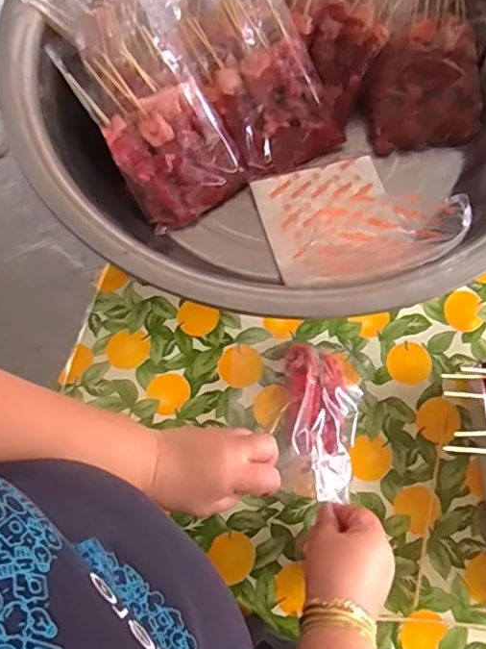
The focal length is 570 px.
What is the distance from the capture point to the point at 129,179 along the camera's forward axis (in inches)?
25.46

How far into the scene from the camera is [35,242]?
55.95 inches

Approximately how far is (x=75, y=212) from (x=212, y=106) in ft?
0.78

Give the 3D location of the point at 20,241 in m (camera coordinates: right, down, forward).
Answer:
(-0.552, -0.206, 1.426)

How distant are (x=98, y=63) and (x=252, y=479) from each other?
47.5 cm

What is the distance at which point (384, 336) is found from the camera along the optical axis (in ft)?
2.08

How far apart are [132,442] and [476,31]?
629mm

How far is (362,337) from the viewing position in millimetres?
632

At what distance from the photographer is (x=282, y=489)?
0.58 metres

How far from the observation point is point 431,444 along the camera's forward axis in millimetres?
595

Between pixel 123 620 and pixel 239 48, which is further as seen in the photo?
pixel 239 48

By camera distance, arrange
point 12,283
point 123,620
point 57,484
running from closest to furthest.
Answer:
point 123,620
point 57,484
point 12,283

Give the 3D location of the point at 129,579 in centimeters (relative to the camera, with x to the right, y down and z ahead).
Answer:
(-6.2, 13.8, 31.4)

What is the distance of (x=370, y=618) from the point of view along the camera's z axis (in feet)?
1.50

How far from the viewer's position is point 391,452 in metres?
0.60

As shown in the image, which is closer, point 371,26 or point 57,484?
point 57,484

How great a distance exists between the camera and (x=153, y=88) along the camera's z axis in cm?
61.7

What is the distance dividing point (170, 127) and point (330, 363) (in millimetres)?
314

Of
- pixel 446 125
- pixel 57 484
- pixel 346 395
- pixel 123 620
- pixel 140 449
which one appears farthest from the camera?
pixel 446 125

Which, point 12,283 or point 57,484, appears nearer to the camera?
point 57,484

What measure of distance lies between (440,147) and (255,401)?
0.39 metres

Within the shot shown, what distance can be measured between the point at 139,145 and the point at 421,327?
0.37 meters

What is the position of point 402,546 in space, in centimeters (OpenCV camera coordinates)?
(16.0, 22.2, 57.0)
